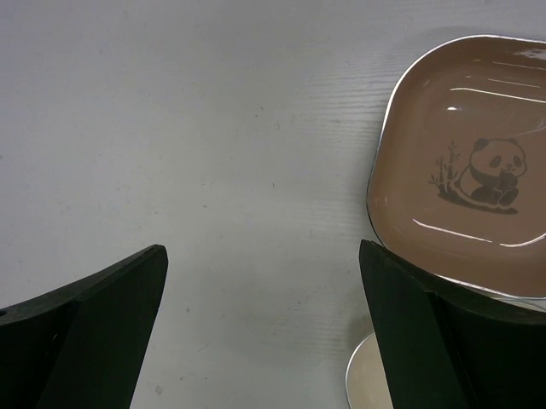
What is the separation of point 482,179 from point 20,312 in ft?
0.816

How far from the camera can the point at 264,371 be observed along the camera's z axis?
0.271m

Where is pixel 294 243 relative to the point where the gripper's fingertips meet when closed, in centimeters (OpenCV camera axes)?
(2.0, 0.8, 10.8)

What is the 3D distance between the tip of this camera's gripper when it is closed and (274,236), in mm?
112

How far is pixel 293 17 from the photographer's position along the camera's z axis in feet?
0.805

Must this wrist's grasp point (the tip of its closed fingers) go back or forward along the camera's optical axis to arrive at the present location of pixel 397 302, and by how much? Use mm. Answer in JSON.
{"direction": "back", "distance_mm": 45}

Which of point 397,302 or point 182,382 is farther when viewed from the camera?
point 182,382

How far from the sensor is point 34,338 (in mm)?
68

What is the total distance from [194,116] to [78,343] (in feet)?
0.705

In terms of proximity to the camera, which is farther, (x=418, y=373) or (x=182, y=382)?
(x=182, y=382)

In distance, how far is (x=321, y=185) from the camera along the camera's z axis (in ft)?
0.819

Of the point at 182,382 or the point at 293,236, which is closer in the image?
the point at 293,236

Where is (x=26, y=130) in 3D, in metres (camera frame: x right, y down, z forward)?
(-0.231, -0.071, 0.309)

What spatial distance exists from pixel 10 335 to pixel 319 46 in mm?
243

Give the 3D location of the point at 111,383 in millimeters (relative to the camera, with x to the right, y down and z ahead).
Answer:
(-48, 52, 99)

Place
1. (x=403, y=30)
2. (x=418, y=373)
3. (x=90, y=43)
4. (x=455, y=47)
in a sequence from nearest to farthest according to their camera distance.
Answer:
(x=418, y=373), (x=455, y=47), (x=403, y=30), (x=90, y=43)

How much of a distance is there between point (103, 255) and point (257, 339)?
0.510ft

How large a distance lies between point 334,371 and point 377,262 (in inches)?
6.70

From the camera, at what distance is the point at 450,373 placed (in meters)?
0.073

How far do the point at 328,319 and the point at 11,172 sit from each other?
320mm

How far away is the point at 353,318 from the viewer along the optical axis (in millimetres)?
251

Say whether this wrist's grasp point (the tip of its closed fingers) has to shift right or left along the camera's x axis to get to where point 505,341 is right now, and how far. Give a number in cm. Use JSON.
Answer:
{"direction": "right", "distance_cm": 4.3}

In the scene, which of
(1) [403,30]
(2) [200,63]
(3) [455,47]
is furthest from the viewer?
(2) [200,63]

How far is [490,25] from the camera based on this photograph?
21.7cm

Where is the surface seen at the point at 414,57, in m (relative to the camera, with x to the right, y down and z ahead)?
(0.095, -0.102, 0.229)

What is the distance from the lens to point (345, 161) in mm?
244

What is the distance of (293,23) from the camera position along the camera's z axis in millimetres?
246
